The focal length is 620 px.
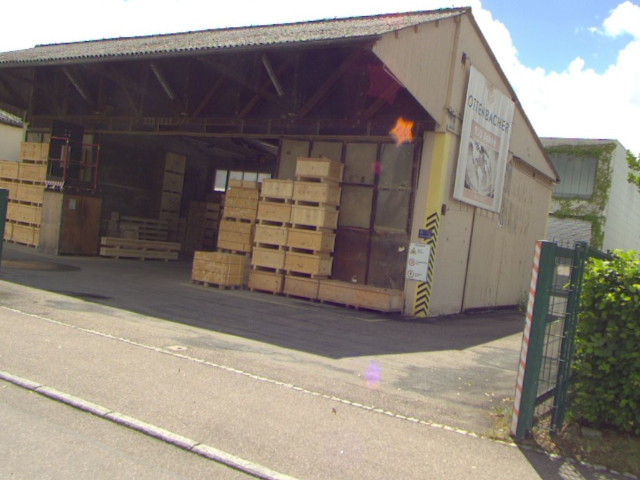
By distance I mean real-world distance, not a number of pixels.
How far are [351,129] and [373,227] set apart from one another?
2.58 meters

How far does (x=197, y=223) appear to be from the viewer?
3005cm

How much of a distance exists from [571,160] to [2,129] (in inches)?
1276

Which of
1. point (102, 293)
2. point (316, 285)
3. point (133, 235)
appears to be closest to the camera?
point (102, 293)

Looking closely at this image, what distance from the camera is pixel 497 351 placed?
1098 cm

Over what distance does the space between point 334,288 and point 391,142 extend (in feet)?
12.4

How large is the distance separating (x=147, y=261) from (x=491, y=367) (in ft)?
55.3

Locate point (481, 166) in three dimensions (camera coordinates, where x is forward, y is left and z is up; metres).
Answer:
(16.45, -4.36, 1.91)

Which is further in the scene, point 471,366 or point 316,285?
point 316,285

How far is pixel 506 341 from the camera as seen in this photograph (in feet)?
41.0

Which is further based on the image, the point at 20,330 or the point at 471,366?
the point at 471,366

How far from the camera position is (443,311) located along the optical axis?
15.6 metres

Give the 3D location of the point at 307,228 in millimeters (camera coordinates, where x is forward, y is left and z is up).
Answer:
(16479, 305, 273)

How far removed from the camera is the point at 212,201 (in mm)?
30864

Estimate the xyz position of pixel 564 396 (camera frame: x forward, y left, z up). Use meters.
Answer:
(5.36, -2.21, -1.35)

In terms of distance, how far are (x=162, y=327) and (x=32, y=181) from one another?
52.7 feet

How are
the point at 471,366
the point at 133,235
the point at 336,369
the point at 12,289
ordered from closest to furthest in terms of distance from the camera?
the point at 336,369 < the point at 471,366 < the point at 12,289 < the point at 133,235

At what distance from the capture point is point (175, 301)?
42.4 feet

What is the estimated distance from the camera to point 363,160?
51.9 ft

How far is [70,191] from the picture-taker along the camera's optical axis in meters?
21.0

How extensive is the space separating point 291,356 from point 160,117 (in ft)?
48.0

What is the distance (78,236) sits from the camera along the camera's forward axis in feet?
69.8

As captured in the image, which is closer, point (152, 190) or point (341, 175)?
point (341, 175)
